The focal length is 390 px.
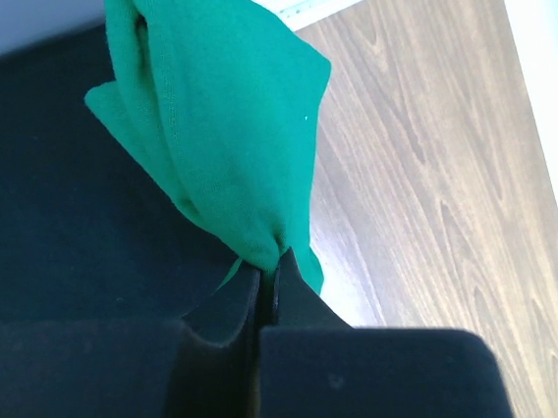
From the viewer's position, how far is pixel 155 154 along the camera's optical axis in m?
0.125

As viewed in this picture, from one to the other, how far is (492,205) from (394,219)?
0.127 metres

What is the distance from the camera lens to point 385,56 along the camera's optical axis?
15.01 inches

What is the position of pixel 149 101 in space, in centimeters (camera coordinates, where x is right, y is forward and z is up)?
(-4.0, 12.1, 3.4)

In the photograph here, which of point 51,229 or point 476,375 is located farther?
point 51,229

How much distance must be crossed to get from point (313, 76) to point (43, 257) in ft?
0.775

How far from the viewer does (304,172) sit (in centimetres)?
14.8

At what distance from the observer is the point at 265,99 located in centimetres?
13.2

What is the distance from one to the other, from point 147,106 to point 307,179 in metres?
0.065

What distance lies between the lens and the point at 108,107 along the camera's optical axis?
12.8 cm

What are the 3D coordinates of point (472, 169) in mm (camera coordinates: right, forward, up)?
(218, 427, 45)

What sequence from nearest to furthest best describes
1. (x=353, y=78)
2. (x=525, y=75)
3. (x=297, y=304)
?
(x=297, y=304), (x=353, y=78), (x=525, y=75)

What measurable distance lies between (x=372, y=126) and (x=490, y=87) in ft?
0.475

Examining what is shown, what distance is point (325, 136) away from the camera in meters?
0.384

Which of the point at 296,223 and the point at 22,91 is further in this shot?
the point at 22,91

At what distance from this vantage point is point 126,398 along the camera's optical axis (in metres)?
0.030

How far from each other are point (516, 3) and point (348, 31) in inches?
7.68

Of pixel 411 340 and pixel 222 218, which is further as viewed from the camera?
pixel 222 218

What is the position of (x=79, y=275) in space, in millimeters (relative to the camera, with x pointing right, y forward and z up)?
(-145, 280, -48)

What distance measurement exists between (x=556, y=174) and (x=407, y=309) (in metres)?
0.245

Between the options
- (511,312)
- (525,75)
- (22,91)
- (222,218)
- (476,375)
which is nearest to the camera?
(476,375)

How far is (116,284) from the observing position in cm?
28.8

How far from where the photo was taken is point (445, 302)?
1.490ft
